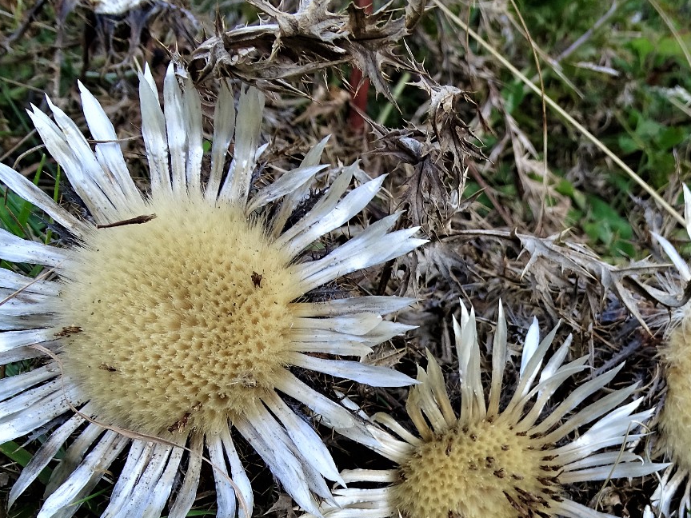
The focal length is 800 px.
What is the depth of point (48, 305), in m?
0.16
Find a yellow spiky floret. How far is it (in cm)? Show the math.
Position in the image: (179, 317)
Opposite edges: (82, 389), (277, 245)
Apparent size = √((277 - 82)² + (389 - 245)²) = 242 px
Actual size ≈ 4.5 cm
Depth = focal length · actual size / apparent size = 800 · 4.5 / 242 = 14.9 cm
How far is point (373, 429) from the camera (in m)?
0.16
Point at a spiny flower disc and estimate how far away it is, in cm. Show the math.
Position in the image: (172, 318)
Opposite edges: (11, 500), (323, 144)
Apparent size = √((323 - 11)² + (500 - 144)²) = 473 px
Actual size ≈ 9.1 cm
Depth = focal length · actual size / apparent size = 800 · 9.1 / 473 = 15.4 cm
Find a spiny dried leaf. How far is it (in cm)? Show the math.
Position in the image: (433, 160)
Opposite edges: (429, 236), (437, 85)
Apparent size = √((437 - 429)² + (236 - 85)²) = 151 px
Actual size ≈ 3.0 cm
Depth = focal length · actual size / apparent size = 800 · 3.0 / 151 = 15.9 cm
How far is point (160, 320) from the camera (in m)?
0.15
